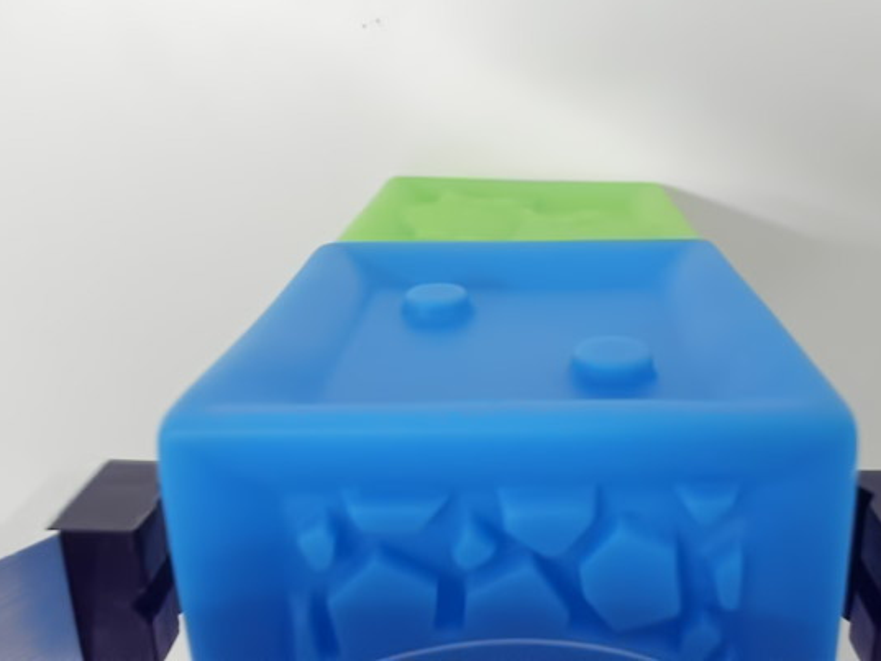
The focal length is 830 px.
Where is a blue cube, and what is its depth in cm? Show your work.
Position in the image: (555, 448)
Endpoints: (161, 451), (853, 451)
Size in pixels = 853 − 161 = 692 px
True size ≈ 5.5 cm
Distance = focal length × true size / size in pixels = 830 × 5.5 / 692 = 6.6 cm
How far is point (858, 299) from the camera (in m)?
0.167
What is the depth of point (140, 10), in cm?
15.1
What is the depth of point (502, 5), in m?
0.150
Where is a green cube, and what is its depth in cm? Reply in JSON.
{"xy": [412, 209], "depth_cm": 13.5}
